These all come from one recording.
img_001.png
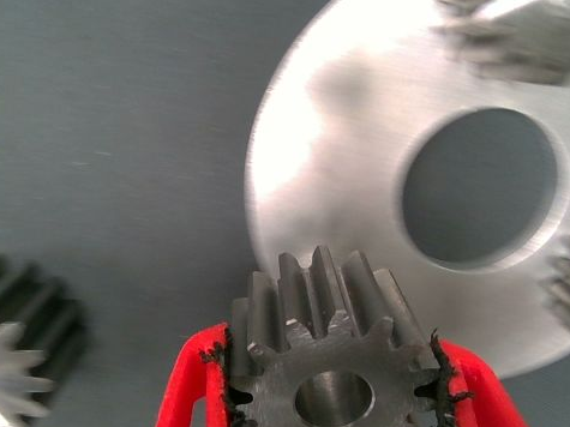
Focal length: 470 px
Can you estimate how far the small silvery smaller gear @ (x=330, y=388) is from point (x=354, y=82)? 0.082 m.
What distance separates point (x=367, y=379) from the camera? 0.084 m.
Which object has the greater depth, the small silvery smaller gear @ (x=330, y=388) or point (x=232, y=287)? Point (x=232, y=287).
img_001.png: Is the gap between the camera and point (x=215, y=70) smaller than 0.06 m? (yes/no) No.
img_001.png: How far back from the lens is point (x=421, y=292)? 0.153 m.
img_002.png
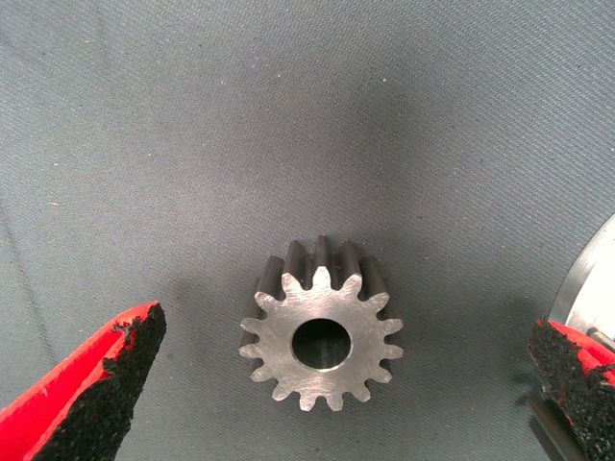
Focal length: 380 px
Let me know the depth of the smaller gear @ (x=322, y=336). 0.105 m.
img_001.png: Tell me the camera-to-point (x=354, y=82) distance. 0.132 m.
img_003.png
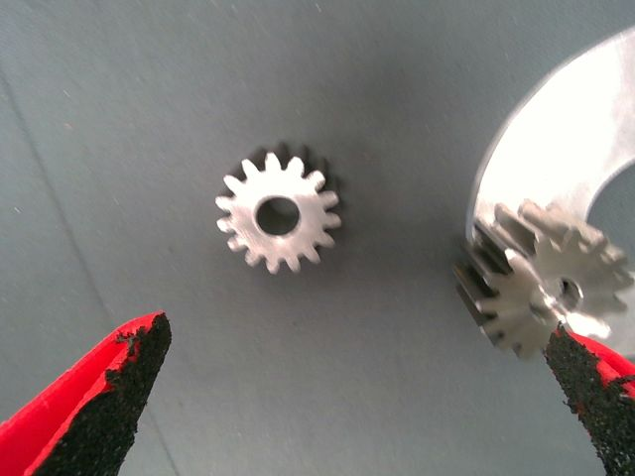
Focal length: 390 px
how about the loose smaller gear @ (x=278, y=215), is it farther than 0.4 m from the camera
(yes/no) No.
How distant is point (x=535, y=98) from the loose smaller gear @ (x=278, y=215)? 0.101 m.
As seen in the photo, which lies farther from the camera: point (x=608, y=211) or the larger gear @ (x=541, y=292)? Point (x=608, y=211).
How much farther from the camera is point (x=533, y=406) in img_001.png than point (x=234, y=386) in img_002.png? 0.049 m.
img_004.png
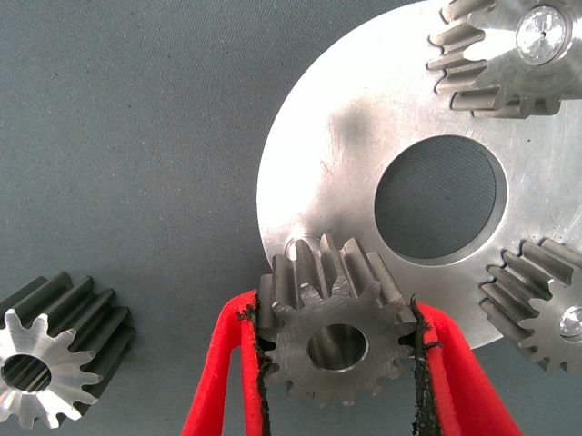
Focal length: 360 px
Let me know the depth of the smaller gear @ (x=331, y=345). 0.091 m.
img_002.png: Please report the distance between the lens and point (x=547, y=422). 0.112 m.
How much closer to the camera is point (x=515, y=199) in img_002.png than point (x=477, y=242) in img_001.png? 0.046 m.
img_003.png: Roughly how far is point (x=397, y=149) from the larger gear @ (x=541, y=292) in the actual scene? 0.072 m.
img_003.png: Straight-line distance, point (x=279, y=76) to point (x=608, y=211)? 0.142 m.
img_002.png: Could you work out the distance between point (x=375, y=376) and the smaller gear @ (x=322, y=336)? 0.018 m.
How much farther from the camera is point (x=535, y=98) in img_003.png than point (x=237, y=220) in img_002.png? 0.025 m.
